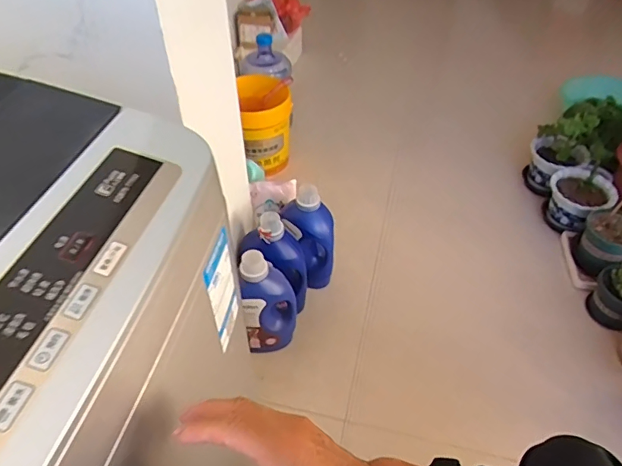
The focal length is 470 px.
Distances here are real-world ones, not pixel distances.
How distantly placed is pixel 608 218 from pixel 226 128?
104.3 cm

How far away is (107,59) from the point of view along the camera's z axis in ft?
2.50

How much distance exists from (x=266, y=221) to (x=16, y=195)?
2.599ft

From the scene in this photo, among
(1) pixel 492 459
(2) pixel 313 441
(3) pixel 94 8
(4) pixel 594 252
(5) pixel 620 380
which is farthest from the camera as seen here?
(4) pixel 594 252

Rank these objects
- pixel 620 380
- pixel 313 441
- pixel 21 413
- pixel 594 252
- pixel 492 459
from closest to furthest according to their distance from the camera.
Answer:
pixel 21 413, pixel 313 441, pixel 492 459, pixel 620 380, pixel 594 252

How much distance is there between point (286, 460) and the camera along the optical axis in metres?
0.30

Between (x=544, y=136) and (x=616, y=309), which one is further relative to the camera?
(x=544, y=136)

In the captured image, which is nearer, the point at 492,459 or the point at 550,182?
the point at 492,459

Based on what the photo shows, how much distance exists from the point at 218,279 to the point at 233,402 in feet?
0.47

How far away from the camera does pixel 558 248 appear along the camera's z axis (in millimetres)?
1432

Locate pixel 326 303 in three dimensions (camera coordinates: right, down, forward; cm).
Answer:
(4.5, 20.3, 135.8)

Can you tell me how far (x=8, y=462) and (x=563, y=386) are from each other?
4.005 ft

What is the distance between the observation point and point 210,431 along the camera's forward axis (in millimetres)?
318

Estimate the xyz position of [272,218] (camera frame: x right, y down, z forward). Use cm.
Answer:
(-9.3, -3.5, 112.7)

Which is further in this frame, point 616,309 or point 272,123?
point 272,123

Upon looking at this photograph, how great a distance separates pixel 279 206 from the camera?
134.4 cm

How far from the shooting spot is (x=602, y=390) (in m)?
1.12

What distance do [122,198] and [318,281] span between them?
100.8 centimetres

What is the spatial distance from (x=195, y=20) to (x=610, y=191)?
1287 millimetres

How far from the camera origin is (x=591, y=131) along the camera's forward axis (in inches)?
56.30

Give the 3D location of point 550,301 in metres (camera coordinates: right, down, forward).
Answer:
(0.666, 0.190, 1.313)

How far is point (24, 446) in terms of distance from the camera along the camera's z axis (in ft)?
0.80

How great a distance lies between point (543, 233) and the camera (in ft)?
4.92
